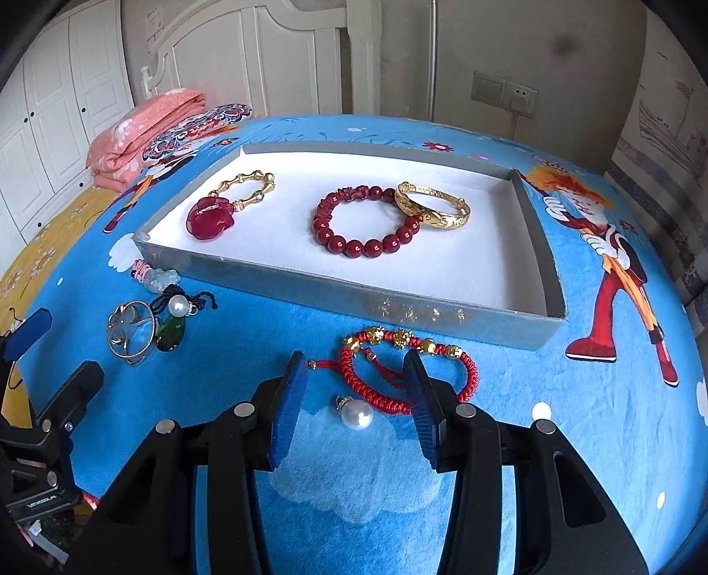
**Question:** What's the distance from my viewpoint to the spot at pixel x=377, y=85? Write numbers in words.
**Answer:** sixty-one centimetres

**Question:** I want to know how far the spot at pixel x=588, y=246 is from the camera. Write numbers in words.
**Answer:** eighteen centimetres

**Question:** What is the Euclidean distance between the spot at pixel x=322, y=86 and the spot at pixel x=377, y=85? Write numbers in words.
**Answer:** eighteen centimetres

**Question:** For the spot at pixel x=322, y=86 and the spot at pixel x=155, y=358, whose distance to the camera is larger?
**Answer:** the spot at pixel x=322, y=86

